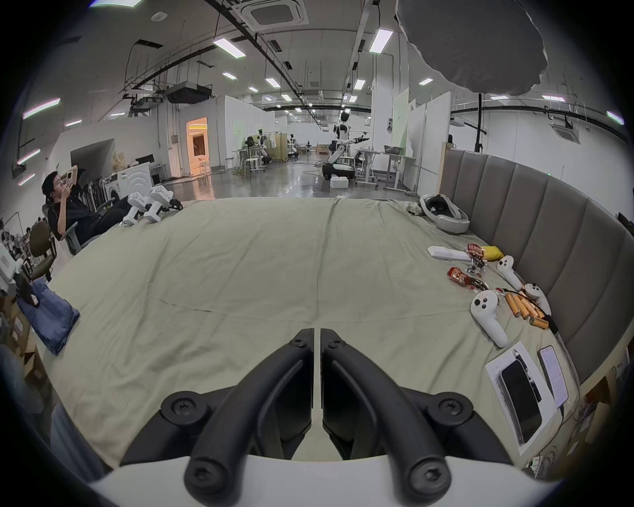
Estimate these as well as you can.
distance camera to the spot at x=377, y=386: 5.6 centimeters
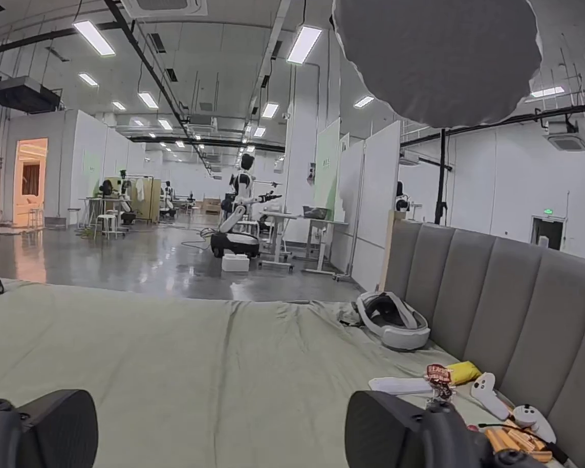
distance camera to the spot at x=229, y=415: 41.3 centimeters
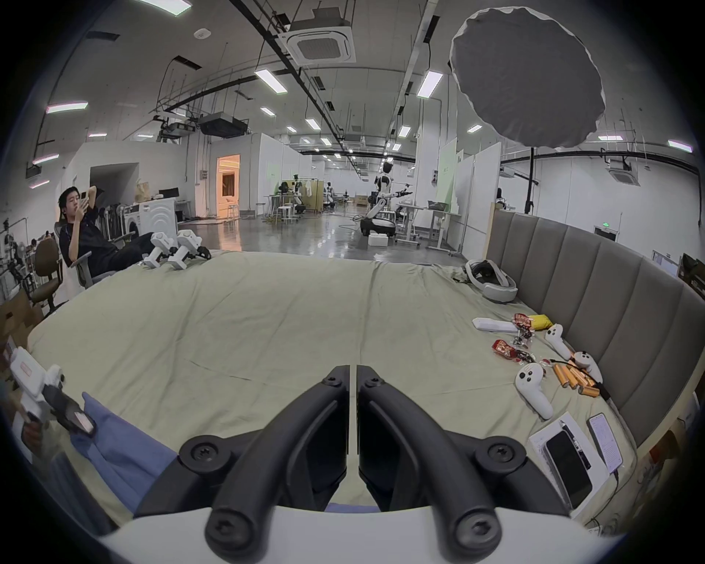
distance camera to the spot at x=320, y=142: 635.8 centimeters
